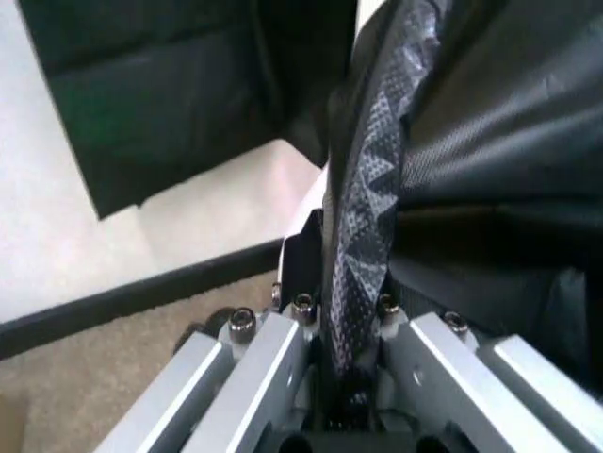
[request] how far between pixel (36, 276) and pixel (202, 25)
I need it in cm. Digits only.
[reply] 34.0
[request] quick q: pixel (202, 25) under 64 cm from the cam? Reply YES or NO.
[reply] YES
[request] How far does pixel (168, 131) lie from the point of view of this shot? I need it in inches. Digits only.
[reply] 11.7
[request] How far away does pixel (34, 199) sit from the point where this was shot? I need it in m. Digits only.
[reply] 0.340
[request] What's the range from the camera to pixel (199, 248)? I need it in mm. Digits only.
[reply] 477
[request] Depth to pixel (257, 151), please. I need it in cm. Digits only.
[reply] 42.5
